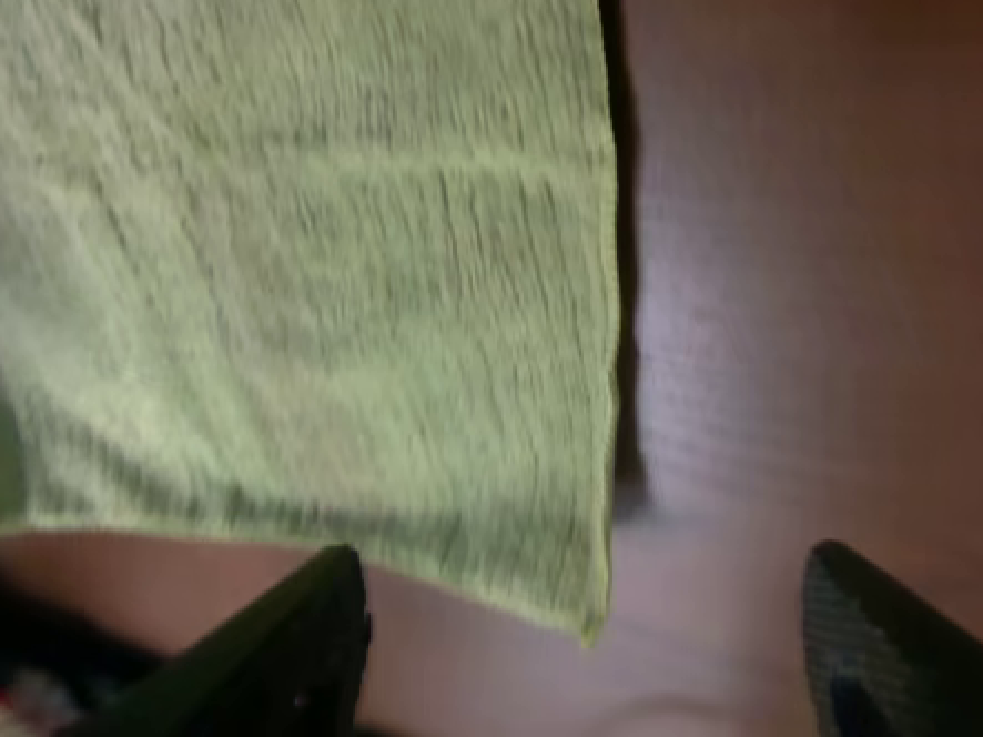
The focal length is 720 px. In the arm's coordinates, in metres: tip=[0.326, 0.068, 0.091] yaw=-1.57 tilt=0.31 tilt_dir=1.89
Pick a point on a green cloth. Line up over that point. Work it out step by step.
Green cloth: at (242, 152)
Spot straight below the gripper: (698, 279)
Offset right in the image ≈ -0.132 m
Offset up in the image ≈ 0.019 m
Image right, in the arm's axes = (cos(yaw), sin(yaw)) = (cos(-1.57), sin(-1.57)) = (0.001, -1.000)
Image up, in the arm's axes = (-sin(yaw), cos(yaw)) = (1.000, 0.001)
Move = offset right × image right + offset up × image up = -0.132 × (0.001, -1.000) + 0.019 × (1.000, 0.001) = (0.019, 0.132) m
Target = tip + move = (0.326, 0.068) + (0.019, 0.132) = (0.345, 0.200) m
Distance to move = √(0.019² + 0.132²) = 0.133 m
Lined up before the move (within 0.02 m)? 0.133 ≥ 0.02, so no
